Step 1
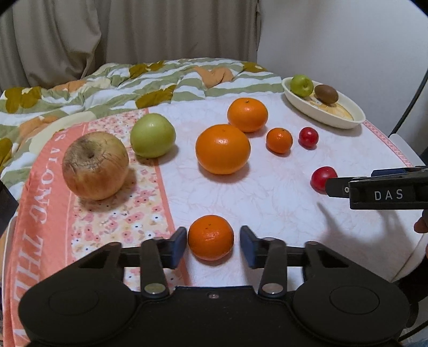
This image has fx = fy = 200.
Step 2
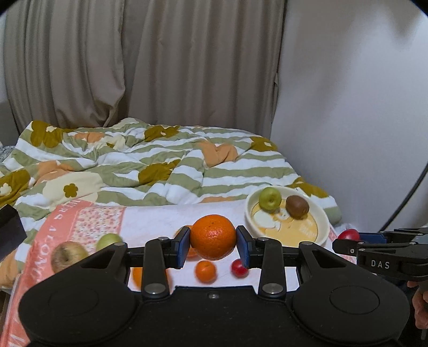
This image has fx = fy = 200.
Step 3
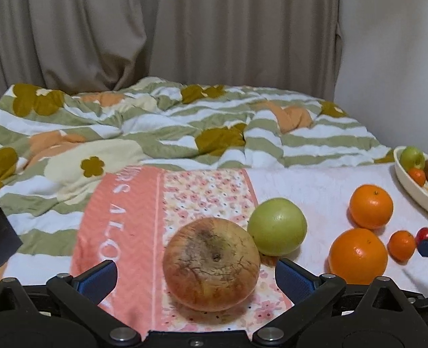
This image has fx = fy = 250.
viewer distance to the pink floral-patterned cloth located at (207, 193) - 29.8 cm
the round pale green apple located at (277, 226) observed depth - 20.7 cm
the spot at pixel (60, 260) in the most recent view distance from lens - 40.3 cm
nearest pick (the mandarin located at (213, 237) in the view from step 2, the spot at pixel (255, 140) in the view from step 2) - the mandarin located at (213, 237) in the view from step 2
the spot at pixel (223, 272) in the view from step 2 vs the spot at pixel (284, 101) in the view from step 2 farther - the spot at pixel (284, 101) in the view from step 2
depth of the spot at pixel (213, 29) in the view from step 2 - 104.6 cm
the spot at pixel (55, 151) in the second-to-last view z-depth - 78.3 cm
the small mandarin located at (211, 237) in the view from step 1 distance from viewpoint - 13.9 cm
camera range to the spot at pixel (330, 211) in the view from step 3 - 28.4 cm
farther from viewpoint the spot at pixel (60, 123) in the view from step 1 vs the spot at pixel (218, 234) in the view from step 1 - the spot at pixel (60, 123) in the view from step 1
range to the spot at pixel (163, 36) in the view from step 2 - 103.3 cm
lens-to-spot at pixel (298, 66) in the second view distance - 102.8 cm
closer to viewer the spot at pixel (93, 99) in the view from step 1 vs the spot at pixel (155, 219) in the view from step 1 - the spot at pixel (155, 219) in the view from step 1
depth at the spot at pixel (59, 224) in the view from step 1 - 16.6 cm
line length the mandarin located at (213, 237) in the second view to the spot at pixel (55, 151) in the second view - 107.2 cm
